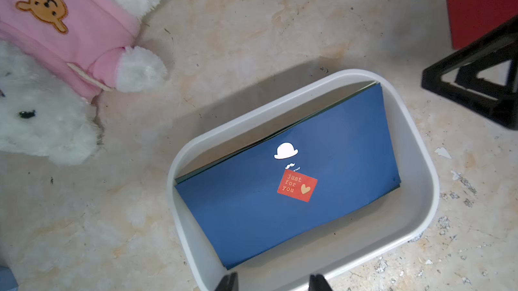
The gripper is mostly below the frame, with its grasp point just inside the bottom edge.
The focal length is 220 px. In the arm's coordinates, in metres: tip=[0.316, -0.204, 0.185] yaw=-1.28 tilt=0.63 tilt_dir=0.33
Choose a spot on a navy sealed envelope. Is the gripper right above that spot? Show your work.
Navy sealed envelope: pixel (265, 216)
Going straight down, the gripper lands at: (281, 233)
Error right in the image: about -0.018 m
Error up in the image: about 0.018 m
Image right, in the arm's axes = (cos(yaw), sin(yaw)) = (cos(-1.28), sin(-1.28)) = (0.287, -0.958)
Image up, in the arm's axes = (-sin(yaw), cos(yaw)) = (0.958, 0.287)
Move = error right * image right + error up * image up = -0.018 * (0.287, -0.958) + 0.018 * (0.958, 0.287) = (0.012, 0.022) m
Target = tip + move = (0.316, -0.204) + (0.012, 0.022) = (0.328, -0.182) m
Length of the move = sqrt(0.012^2 + 0.022^2) = 0.025 m
Lined up (within 0.02 m)? 0.025 >= 0.02, so no
